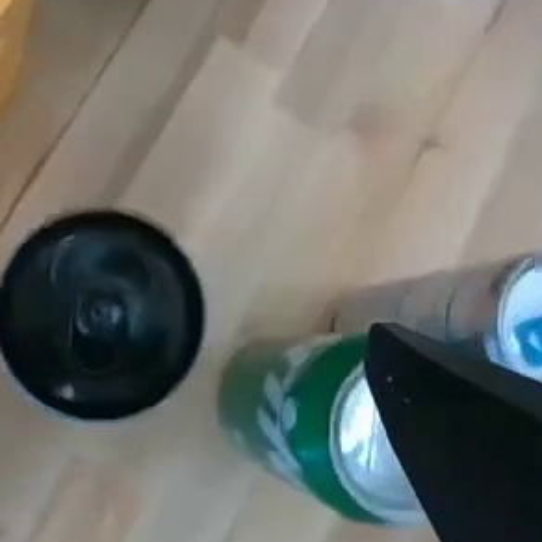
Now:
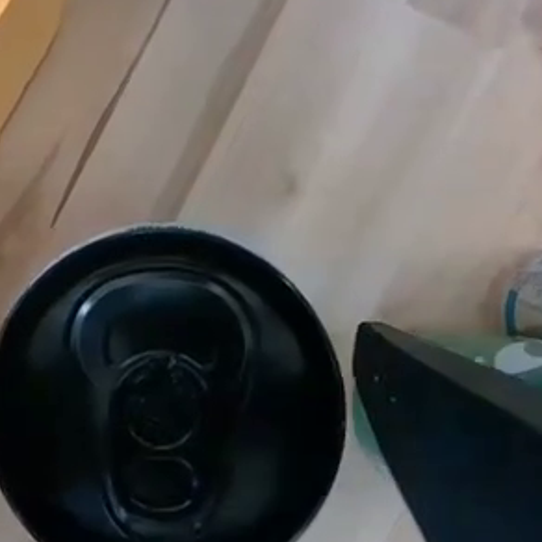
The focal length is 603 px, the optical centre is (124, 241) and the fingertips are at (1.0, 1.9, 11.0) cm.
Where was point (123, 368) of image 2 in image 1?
[83, 287]
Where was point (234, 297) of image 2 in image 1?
[147, 257]
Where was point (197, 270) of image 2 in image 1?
[127, 240]
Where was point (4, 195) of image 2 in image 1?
out of view
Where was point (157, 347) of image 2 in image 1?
[105, 275]
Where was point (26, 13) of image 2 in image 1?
out of view
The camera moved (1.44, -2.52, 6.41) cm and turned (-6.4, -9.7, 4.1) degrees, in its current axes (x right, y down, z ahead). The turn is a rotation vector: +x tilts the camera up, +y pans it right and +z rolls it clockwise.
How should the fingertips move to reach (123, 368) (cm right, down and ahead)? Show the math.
In image 1: (83, 287)
Lens distortion: small
Without the rotation = (83, 287) rotated by (6.4, 9.7, -4.1) degrees = (186, 219)
Parallax in y = 219 - 368 = -149 px
Pixels from centre = 219 - 241 = -22 px
Depth = (focal length * move down - pixels from centre * move ahead) / parallax = (603 * (-2.52) - (-22) * 6.41) / (-149) = (-1519.56 - (-141.02)) / (-149) = -1378.54 / (-149) = 9.3 cm
Right of the camera = (x - centre x) * depth / focal length = (123 - 124) * 9.3 / 603 = 0.0 cm
Down from the camera = (y - centre y) * depth / focal length = (368 - 241) * 9.3 / 603 = 2.0 cm
From the fingertips = (right, down, depth) - fingertips = (0.0, 2.0, 9.3) - (1.0, 1.9, 11.0) = (-1.0, 0.1, -1.7) cm
Between the fingers? yes
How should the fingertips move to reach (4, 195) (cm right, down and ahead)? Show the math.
In image 1: out of view, so can't triangulate
Depth: about 25.0 cm
Right of the camera = (x - centre x) * depth / focal length = (4 - 124) * 25.0 / 603 = -5.0 cm
Down from the camera = (y - centre y) * depth / focal length = (195 - 241) * 25.0 / 603 = -1.9 cm
From the fingertips = (right, down, depth) - fingertips = (-5.0, -1.9, 25.0) - (1.0, 1.9, 11.0) = (-6.0, -3.8, 14.0) cm
Between the fingers? no
